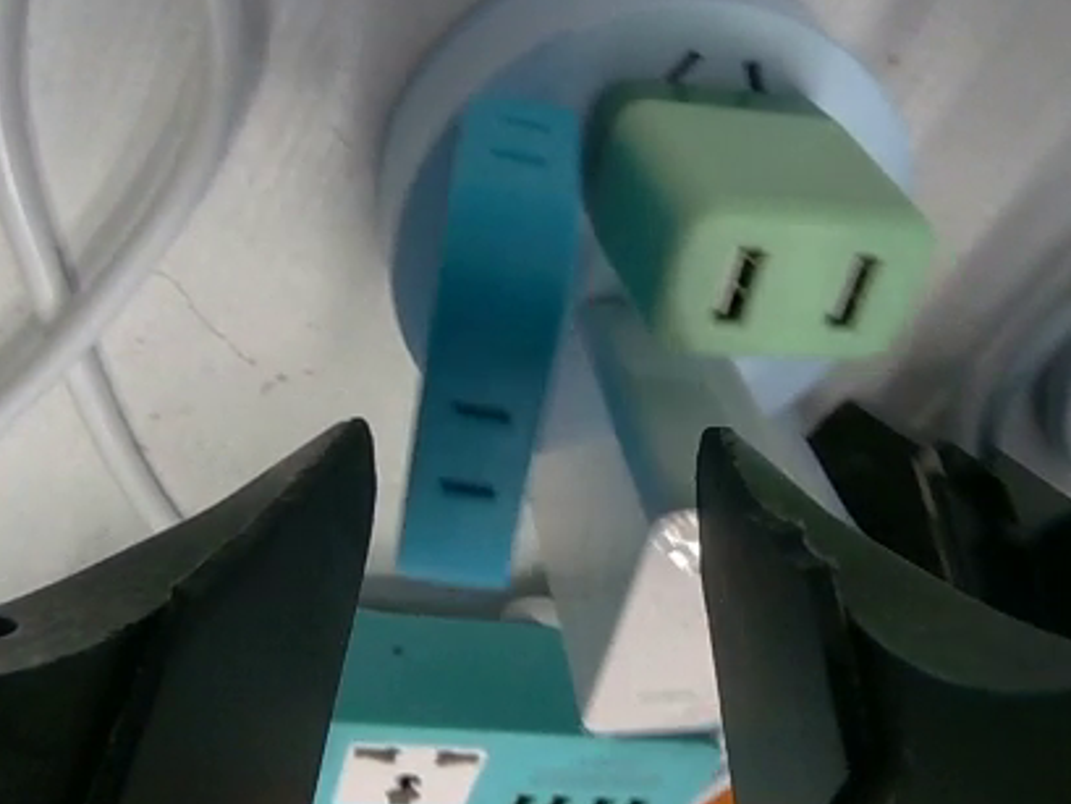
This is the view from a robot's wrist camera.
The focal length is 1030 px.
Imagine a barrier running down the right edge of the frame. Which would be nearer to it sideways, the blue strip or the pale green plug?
the pale green plug
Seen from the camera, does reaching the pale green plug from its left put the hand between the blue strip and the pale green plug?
yes
